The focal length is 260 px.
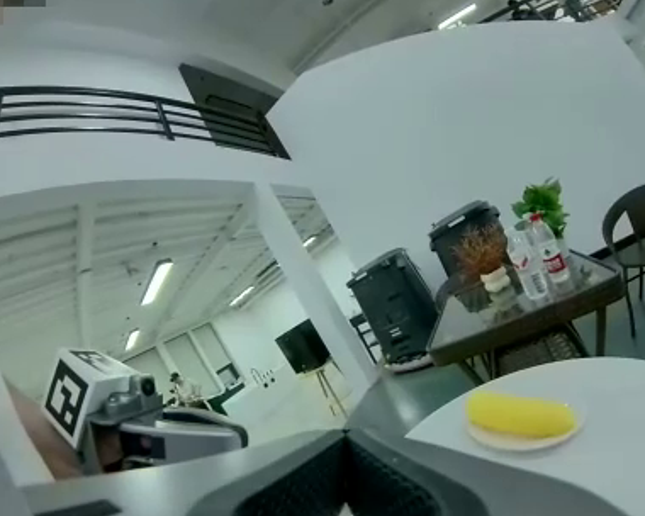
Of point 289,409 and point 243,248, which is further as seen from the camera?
point 243,248

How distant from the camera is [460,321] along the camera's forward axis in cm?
82.3

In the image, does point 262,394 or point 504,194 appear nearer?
point 504,194

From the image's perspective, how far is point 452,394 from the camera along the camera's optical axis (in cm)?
140.6

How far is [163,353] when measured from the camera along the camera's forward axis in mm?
5153

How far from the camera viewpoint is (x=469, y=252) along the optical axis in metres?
0.937

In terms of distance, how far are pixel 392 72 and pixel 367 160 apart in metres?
1.036

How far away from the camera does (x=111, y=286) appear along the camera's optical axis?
293.0cm

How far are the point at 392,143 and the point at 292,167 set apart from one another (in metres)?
1.479

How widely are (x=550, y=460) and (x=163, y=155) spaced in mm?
2728

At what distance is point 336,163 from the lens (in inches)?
123.36

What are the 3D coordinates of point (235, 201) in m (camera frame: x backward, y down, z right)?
(-3.298, -0.744, -1.118)

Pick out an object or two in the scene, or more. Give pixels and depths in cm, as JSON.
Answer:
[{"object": "corn cob", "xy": [523, 416], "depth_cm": 22.8}]

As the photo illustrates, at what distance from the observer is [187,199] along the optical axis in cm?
268.0

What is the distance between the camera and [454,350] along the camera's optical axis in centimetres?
68.8

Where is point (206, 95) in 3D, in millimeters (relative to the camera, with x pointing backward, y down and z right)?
(-4675, -3248, -2302)

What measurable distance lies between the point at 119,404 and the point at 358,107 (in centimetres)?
331.3
